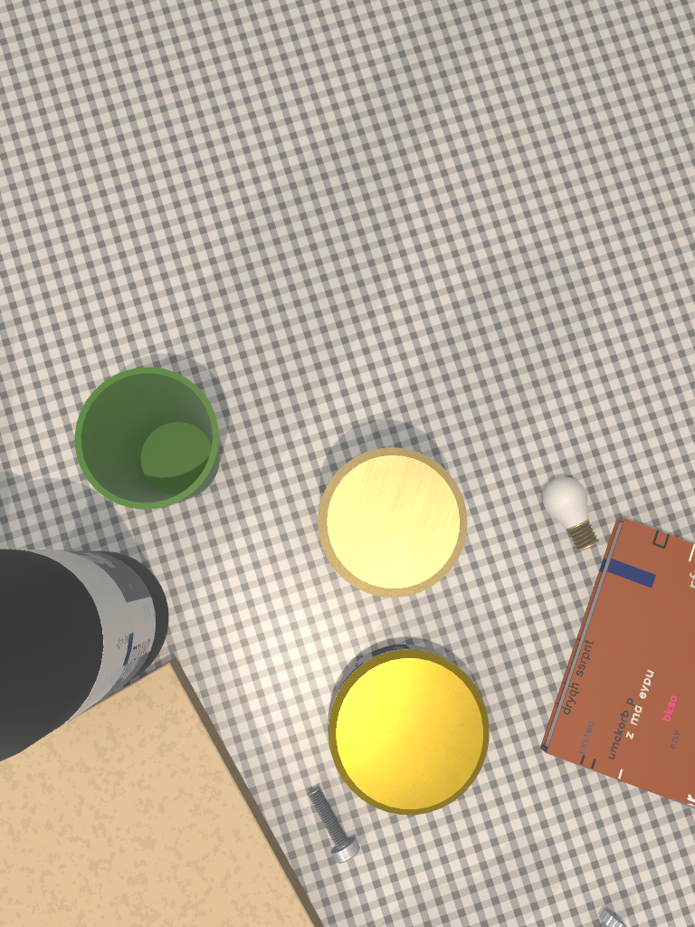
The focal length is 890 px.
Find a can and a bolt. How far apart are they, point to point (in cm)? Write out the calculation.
Can: at (407, 730), depth: about 46.3 cm
Bolt: at (334, 828), depth: about 48.1 cm
Offset across the image: about 7.0 cm
Depth offset = 48.1 - 46.3 = 1.8 cm
Straight-line distance = sqrt(offset across the image^2 + depth offset^2) = sqrt(7.0^2 + 1.8^2) = 7.2 cm
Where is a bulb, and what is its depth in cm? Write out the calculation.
Pixel: (570, 510)
Edges: (555, 479), (588, 546)
Size in the image = sqrt((588 - 555)^2 + (546 - 479)^2) = 75 px
Physical size: about 4.2 cm
Depth = focal length * physical size / size in the image = 890 * 4.2 / 75 = 49.8 cm
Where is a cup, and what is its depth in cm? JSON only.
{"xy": [147, 439], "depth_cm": 50.6}
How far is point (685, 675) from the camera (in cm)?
49.0
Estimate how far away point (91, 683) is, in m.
0.34
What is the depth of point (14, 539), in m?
0.50
